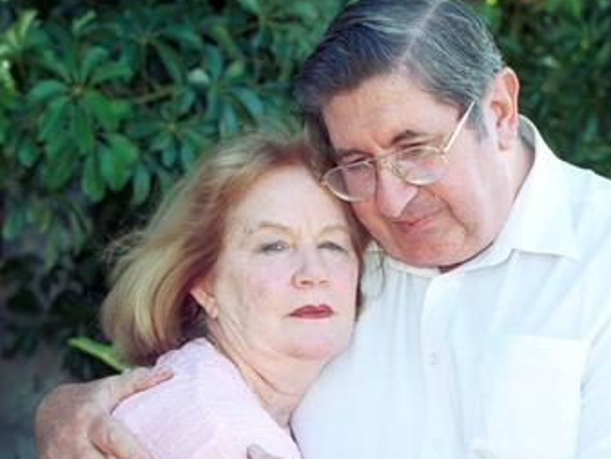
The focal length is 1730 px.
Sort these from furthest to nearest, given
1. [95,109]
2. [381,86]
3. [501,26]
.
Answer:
[501,26] > [95,109] > [381,86]

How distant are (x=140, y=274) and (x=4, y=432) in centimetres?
197

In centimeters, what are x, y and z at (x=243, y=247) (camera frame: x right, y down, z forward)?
(-10, 3, 286)

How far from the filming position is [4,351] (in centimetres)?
464

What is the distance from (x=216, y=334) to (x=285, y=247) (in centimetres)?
19

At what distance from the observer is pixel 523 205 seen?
290 centimetres

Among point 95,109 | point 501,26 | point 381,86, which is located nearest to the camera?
point 381,86

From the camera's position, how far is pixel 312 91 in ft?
9.28

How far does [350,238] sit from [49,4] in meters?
1.93

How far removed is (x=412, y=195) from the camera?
282 cm

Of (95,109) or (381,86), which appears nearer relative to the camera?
(381,86)

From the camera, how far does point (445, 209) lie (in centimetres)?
286

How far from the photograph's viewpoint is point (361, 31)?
108 inches

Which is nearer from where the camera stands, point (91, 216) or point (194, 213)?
point (194, 213)

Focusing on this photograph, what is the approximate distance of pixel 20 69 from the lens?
161 inches

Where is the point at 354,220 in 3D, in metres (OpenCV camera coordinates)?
(0.08, -0.02, 2.90)

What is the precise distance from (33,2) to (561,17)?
4.70 ft

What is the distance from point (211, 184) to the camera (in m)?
2.91

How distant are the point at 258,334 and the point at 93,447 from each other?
324mm

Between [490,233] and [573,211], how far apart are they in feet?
0.48

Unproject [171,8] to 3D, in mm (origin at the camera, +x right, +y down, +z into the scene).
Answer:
(-330, -545, 4276)

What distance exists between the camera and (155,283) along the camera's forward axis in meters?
2.97

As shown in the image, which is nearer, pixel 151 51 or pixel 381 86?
pixel 381 86
